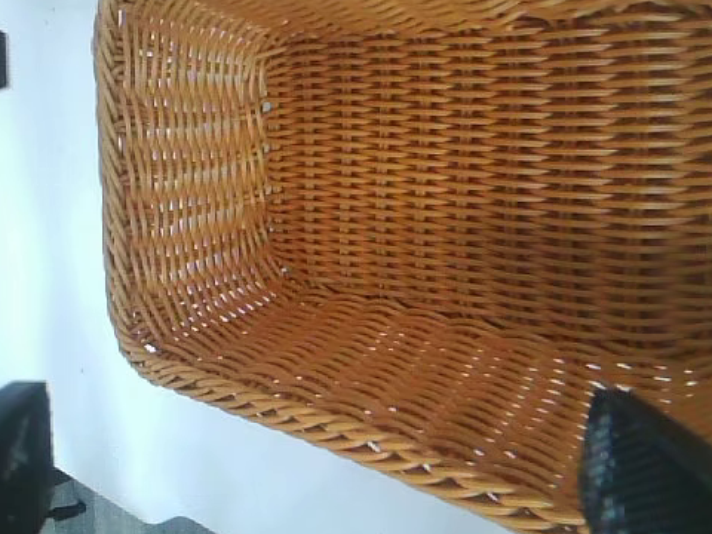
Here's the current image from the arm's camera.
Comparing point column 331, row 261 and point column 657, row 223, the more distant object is point column 331, row 261.
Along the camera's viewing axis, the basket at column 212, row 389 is 316 millimetres out.
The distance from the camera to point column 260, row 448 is 414 millimetres.
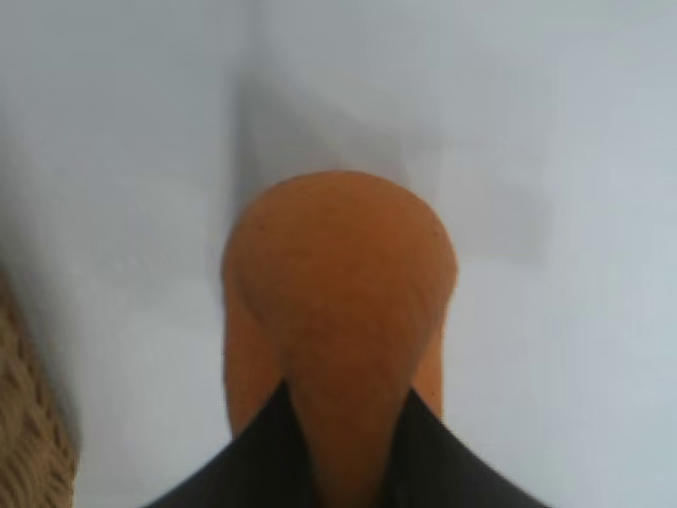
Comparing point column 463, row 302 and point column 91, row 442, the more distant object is point column 91, row 442.
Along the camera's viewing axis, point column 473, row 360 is 179 millimetres out.
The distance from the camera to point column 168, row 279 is 186 millimetres.
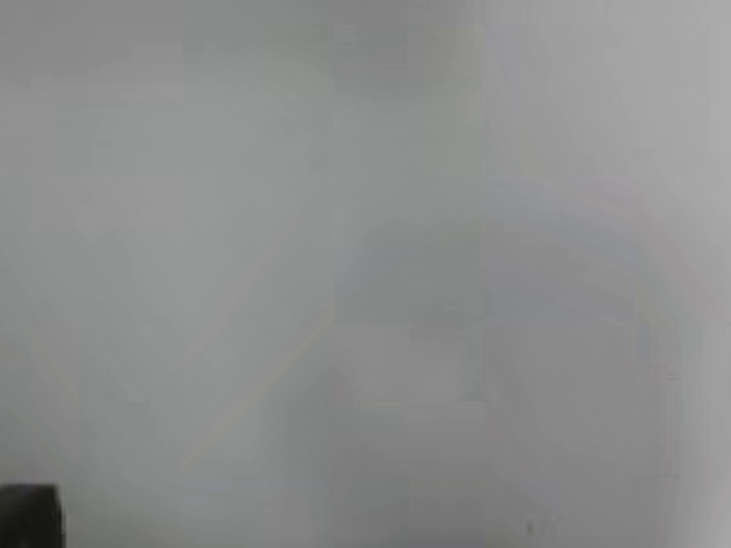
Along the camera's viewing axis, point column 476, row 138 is 278 millimetres out.
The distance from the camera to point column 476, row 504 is 307 millimetres.
